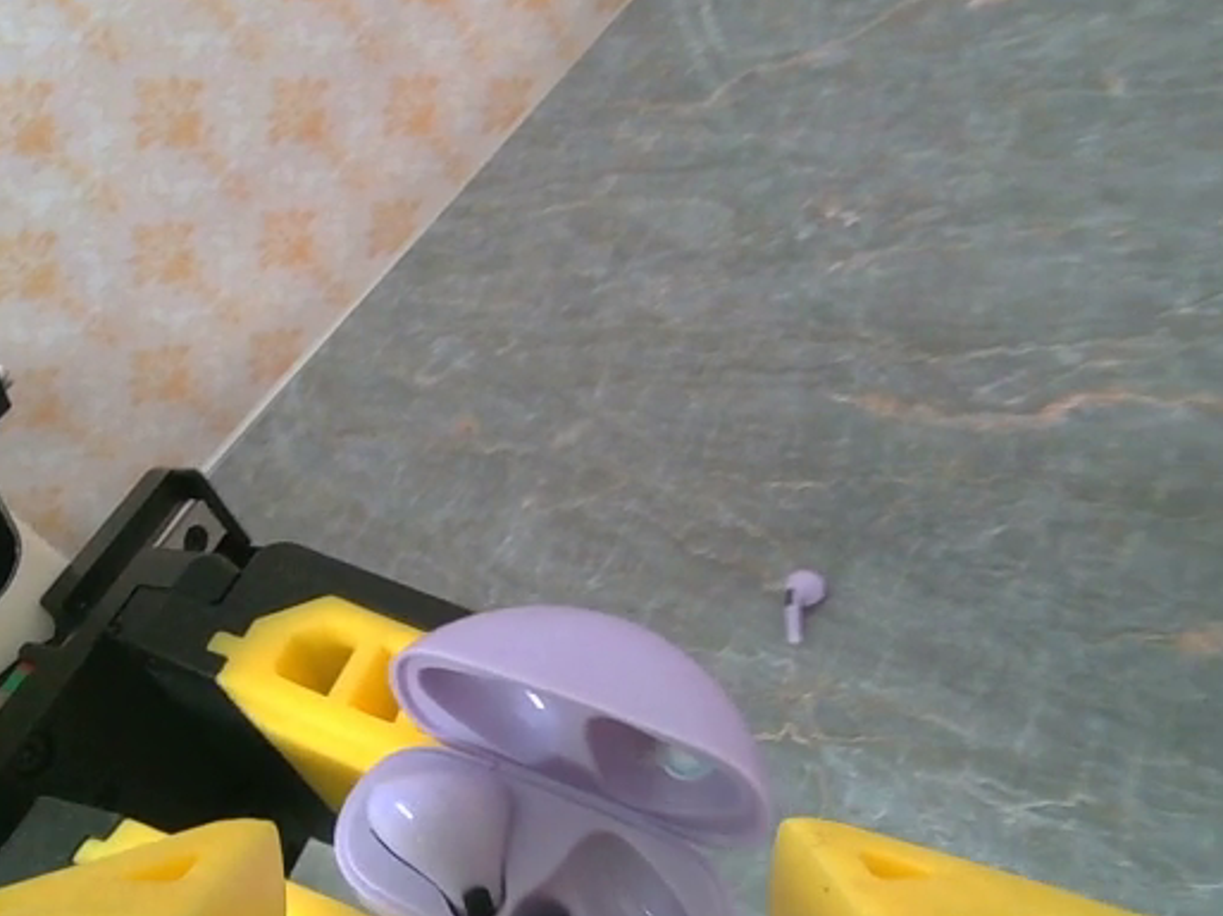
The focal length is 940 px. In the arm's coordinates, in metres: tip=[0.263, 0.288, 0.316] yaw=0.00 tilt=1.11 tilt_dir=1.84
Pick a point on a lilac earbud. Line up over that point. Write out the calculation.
Lilac earbud: pixel (442, 821)
Where the gripper would land: (593, 892)
Offset right in the image ~ -0.015 m
Offset up in the image ~ 0.008 m
Image right, in the arm's axes = (cos(yaw), sin(yaw)) = (cos(0.00), sin(0.00)) = (1.000, 0.000)
Image up, in the arm's axes = (-sin(yaw), cos(yaw)) = (0.000, 1.000)
Move = offset right * image right + offset up * image up = -0.015 * (1.000, 0.000) + 0.008 * (0.000, 1.000) = (-0.015, 0.008) m
Goal = tip + move = (0.263, 0.288) + (-0.015, 0.008) = (0.248, 0.296) m
Length of the move = sqrt((-0.015)**2 + 0.008**2) = 0.017 m
Lined up to begin with (within 0.02 m)? 0.017 < 0.02, so yes
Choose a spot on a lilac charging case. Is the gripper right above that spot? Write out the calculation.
Lilac charging case: pixel (621, 750)
Where the gripper would land: (593, 892)
Offset right in the image ~ 0.006 m
Offset up in the image ~ 0.014 m
Image right, in the arm's axes = (cos(yaw), sin(yaw)) = (cos(0.00), sin(0.00)) = (1.000, 0.000)
Image up, in the arm's axes = (-sin(yaw), cos(yaw)) = (0.000, 1.000)
Move = offset right * image right + offset up * image up = 0.006 * (1.000, 0.000) + 0.014 * (0.000, 1.000) = (0.006, 0.014) m
Goal = tip + move = (0.263, 0.288) + (0.006, 0.014) = (0.269, 0.302) m
Length of the move = sqrt(0.006**2 + 0.014**2) = 0.015 m
Lined up (within 0.02 m)? 0.015 < 0.02, so yes
